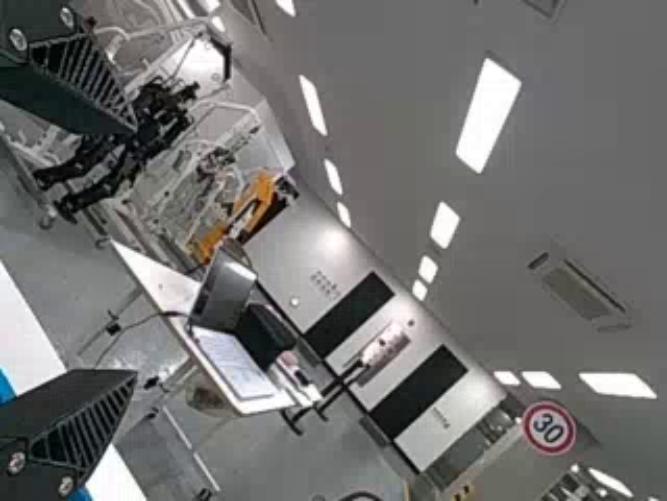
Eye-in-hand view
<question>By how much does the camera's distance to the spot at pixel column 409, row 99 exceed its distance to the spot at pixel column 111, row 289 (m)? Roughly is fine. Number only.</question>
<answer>1.0</answer>
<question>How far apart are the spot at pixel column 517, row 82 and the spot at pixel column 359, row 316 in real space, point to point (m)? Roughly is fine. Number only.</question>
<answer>6.2</answer>
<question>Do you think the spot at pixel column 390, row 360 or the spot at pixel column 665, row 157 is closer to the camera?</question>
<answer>spot at pixel column 665, row 157</answer>
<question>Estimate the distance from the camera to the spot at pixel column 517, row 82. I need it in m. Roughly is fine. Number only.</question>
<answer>2.7</answer>
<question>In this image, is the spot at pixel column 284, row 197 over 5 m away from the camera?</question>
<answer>yes</answer>
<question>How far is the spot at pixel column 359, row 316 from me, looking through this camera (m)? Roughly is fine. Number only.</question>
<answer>8.4</answer>
